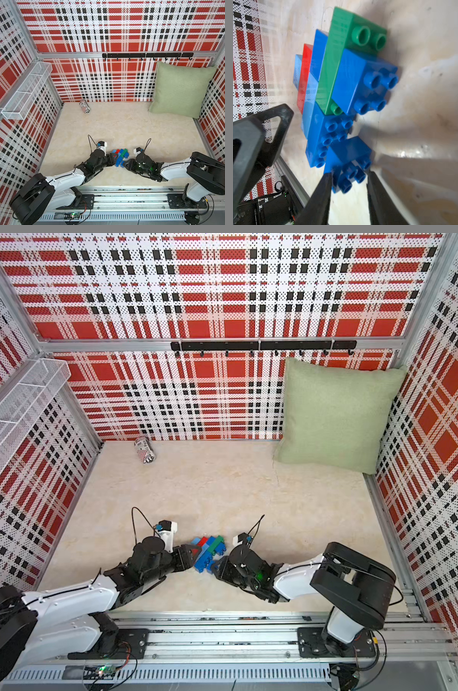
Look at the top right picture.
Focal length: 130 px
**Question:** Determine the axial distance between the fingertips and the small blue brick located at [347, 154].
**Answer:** Around 0.010m

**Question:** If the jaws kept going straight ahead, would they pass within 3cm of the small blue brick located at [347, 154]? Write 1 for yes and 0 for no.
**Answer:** 1

